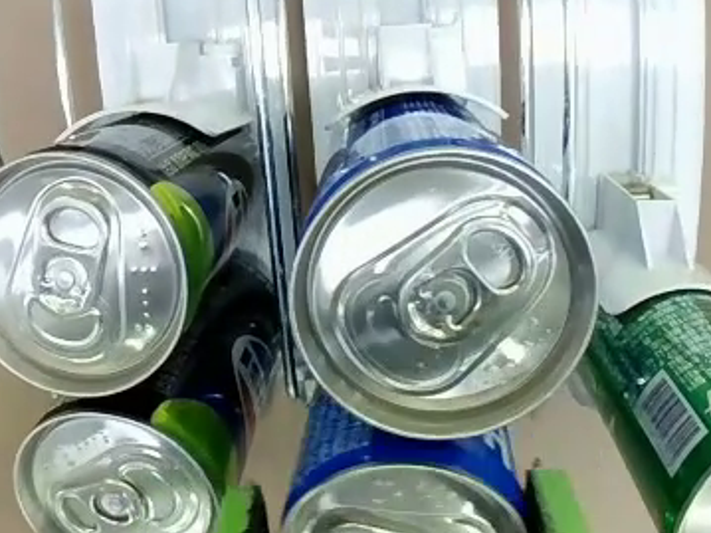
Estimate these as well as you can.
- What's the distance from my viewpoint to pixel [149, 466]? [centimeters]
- 15.0 cm
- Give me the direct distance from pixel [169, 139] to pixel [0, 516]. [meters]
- 0.251 m
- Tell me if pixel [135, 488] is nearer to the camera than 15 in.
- Yes
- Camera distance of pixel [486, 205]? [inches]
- 4.5 in
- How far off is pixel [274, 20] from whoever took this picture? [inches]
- 9.0 in
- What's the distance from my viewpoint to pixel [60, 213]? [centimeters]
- 13.2 cm
